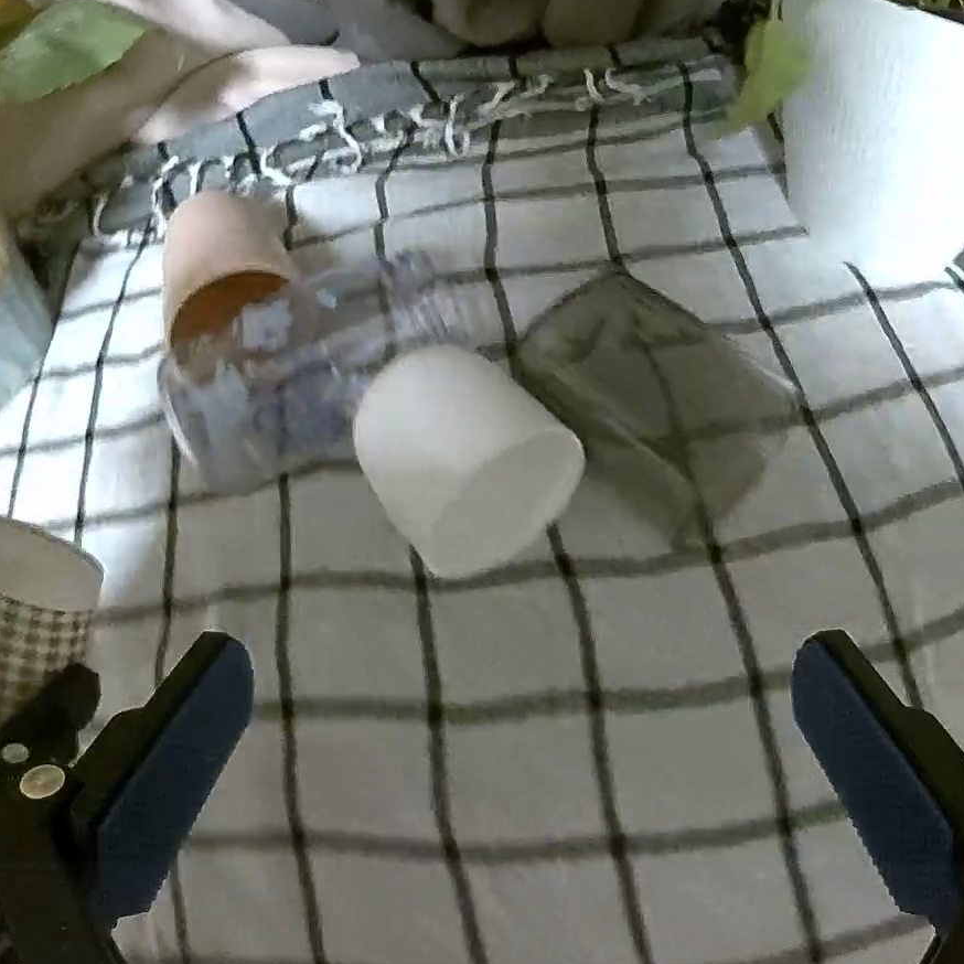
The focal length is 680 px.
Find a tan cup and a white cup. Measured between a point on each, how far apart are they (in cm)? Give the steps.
Tan cup: pixel (224, 253), depth ≈ 27.7 cm
White cup: pixel (469, 467), depth ≈ 21.0 cm
Gap across the image ≈ 14.9 cm
Depth gap = 27.7 - 21.0 = 6.7 cm
Total distance = sqrt(gap across the image^2 + depth gap^2) = sqrt(14.9^2 + 6.7^2) = 16.3 cm
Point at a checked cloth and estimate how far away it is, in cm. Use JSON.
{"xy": [524, 845], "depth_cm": 20.7}
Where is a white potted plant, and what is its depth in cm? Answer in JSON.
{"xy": [910, 68], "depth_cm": 19.9}
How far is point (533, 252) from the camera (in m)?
0.34
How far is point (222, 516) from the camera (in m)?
0.29
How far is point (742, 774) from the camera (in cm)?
20.9
